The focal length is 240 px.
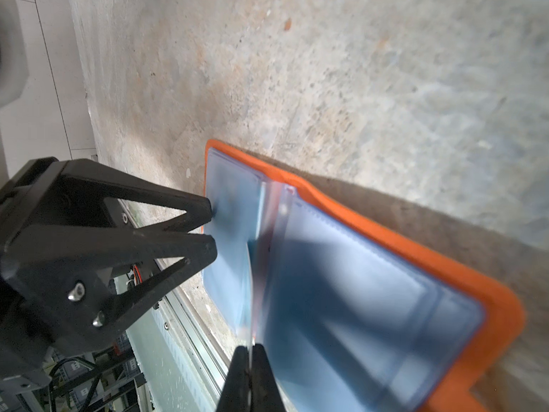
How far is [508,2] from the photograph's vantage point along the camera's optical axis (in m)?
0.059

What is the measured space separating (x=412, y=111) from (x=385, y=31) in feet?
0.074

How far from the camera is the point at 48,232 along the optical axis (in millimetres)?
82

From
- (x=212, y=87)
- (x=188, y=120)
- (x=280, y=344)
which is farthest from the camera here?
(x=188, y=120)

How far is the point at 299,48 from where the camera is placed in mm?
95

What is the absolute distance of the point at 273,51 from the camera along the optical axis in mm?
104

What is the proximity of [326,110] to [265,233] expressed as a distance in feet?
0.177

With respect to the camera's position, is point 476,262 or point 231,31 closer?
point 476,262

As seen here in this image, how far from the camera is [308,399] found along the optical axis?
105mm

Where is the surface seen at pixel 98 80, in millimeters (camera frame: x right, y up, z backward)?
(-261, 174, -338)

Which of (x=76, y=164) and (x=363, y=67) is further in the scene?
(x=76, y=164)

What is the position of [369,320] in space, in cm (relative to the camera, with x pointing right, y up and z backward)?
(3.0, -3.5, -8.0)

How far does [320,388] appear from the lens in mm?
99

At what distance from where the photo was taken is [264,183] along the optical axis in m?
0.110

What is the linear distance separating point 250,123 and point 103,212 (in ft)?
0.316

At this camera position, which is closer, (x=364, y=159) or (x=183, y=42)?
(x=364, y=159)

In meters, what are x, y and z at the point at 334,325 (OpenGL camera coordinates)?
(0.022, -0.042, -0.090)

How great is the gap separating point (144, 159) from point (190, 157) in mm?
115

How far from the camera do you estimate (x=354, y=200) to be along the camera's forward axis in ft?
0.295

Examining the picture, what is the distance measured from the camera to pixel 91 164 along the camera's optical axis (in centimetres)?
12.5

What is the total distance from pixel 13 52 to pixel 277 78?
0.322 feet

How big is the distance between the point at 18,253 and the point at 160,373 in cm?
45.5

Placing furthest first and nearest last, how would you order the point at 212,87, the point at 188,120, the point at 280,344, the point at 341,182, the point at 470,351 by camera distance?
the point at 188,120, the point at 212,87, the point at 280,344, the point at 341,182, the point at 470,351
